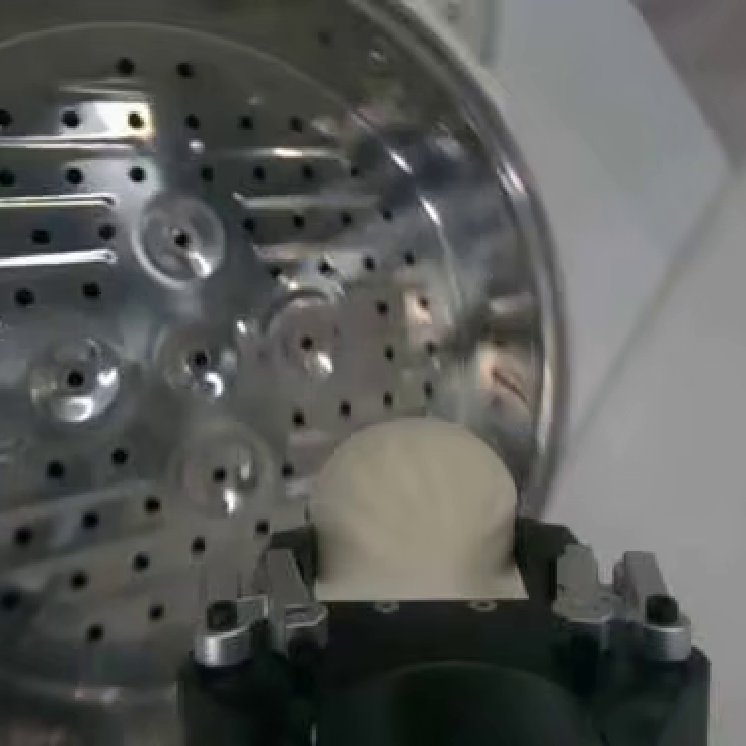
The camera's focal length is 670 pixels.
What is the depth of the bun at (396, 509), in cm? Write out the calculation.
Actual size ≈ 7.1 cm
Edges: (311, 509), (515, 509)
Size in pixels = 515 − 311 = 204 px
Depth = focal length × actual size ÷ size in pixels = 670 × 7.1 ÷ 204 = 23.3 cm
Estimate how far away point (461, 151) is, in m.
0.30
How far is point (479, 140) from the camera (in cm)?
28.7
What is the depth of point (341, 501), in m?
0.23
